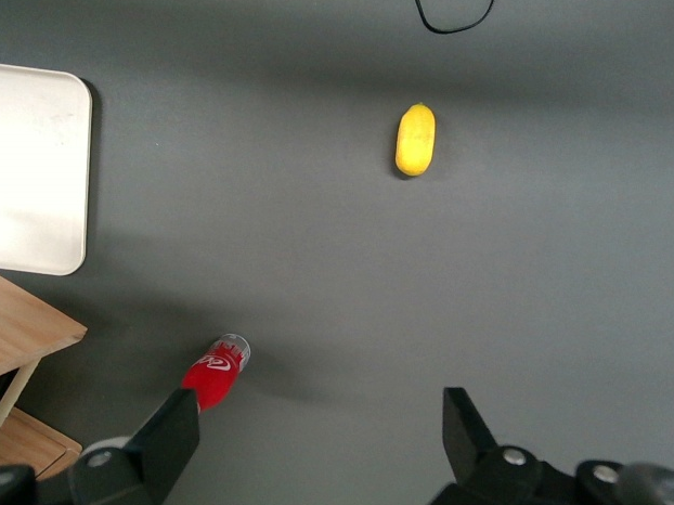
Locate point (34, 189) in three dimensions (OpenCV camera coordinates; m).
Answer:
(-0.413, -0.087, 0.569)

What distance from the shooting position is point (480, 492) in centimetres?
8.0

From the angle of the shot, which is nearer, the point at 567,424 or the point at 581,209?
the point at 581,209

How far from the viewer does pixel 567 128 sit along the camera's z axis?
55.4 centimetres

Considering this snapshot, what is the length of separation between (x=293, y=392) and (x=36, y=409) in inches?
14.86

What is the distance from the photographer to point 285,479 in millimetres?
618

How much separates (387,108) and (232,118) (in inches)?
8.13

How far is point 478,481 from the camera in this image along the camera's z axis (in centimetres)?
8.7

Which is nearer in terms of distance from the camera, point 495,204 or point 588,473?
point 588,473

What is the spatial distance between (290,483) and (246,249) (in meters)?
0.356

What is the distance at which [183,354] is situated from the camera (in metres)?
0.596

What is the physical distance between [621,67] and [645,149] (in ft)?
0.372

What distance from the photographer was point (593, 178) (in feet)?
1.844

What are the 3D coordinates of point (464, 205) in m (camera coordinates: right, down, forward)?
(0.174, -0.064, 0.567)

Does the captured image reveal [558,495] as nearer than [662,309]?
Yes

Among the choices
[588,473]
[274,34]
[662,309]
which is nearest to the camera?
[588,473]

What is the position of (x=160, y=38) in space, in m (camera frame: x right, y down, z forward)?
(-0.230, -0.280, 0.544)

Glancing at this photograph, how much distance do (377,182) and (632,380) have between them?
0.470 m

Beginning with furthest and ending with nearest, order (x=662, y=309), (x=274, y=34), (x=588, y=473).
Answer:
(x=662, y=309) → (x=274, y=34) → (x=588, y=473)

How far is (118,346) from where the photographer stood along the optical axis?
0.596 m

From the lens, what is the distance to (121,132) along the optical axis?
1.836 ft

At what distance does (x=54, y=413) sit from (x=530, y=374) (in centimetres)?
69.5

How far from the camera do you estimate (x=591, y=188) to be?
564 millimetres
